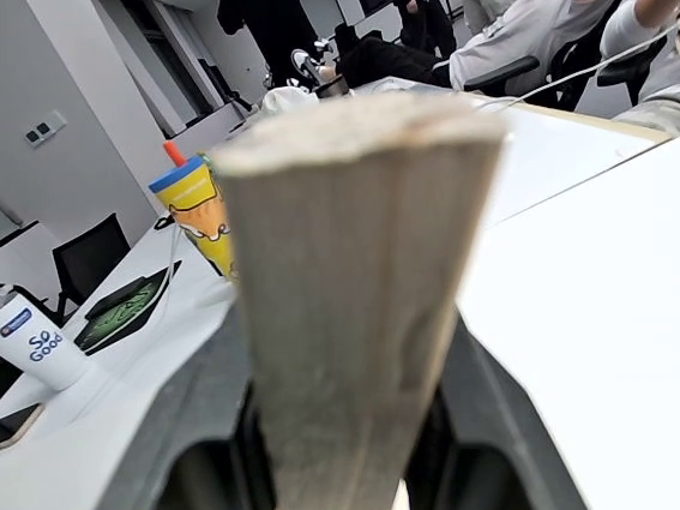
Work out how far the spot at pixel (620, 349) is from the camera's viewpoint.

Roughly 23.3 cm from the viewpoint.

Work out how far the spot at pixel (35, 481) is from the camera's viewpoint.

Roughly 43.5 cm from the viewpoint.

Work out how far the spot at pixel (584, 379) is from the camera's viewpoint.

Roughly 22.9 cm from the viewpoint.

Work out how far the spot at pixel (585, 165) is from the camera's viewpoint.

Roughly 40.5 cm from the viewpoint.

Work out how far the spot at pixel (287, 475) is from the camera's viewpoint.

Roughly 6.4 cm from the viewpoint.

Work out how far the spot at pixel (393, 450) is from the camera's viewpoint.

Roughly 6.2 cm from the viewpoint.

